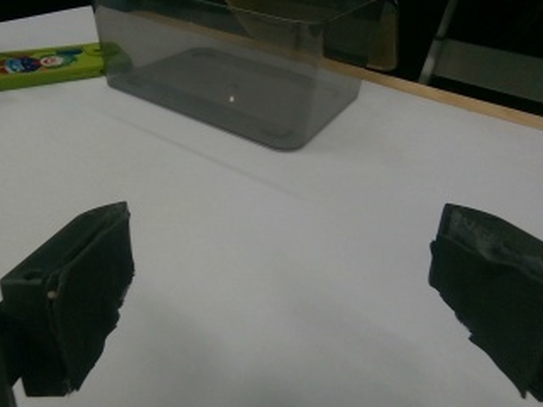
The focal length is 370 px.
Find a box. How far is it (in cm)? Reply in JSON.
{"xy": [221, 58], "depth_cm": 27.9}
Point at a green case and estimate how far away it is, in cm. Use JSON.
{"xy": [12, 70], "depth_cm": 36.8}
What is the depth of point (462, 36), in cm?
147.2
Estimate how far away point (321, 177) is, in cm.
27.4
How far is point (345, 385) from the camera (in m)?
0.158
